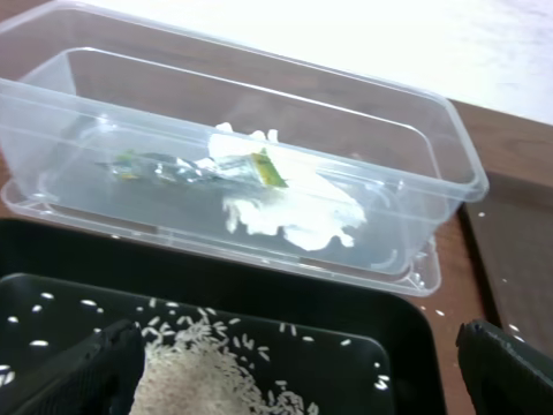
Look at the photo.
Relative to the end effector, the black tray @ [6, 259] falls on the left.
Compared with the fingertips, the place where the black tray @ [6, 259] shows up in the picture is higher.
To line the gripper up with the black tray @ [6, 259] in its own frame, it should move 0.175 meters to the left and 0.052 meters down.
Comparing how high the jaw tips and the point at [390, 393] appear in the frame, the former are higher.
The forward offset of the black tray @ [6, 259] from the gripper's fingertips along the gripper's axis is 0.113 meters.
